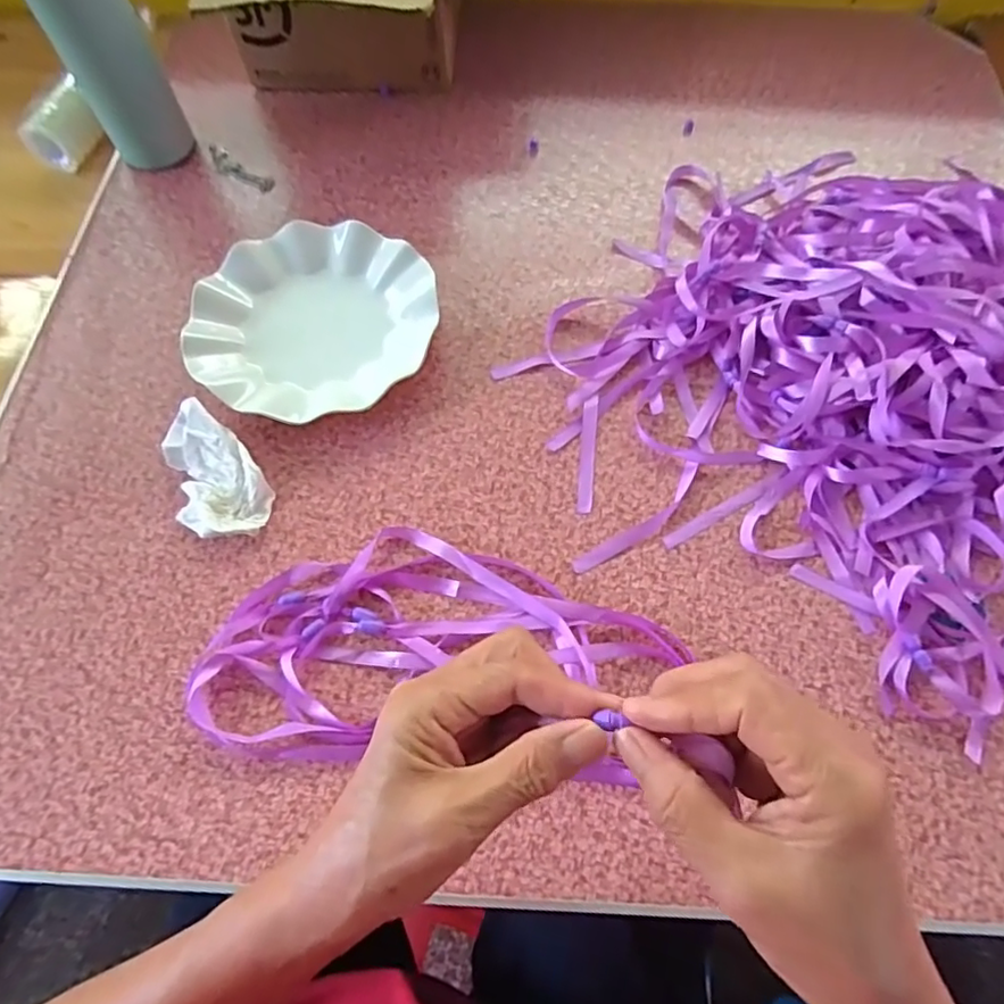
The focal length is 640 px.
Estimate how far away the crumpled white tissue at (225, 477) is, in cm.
43.6
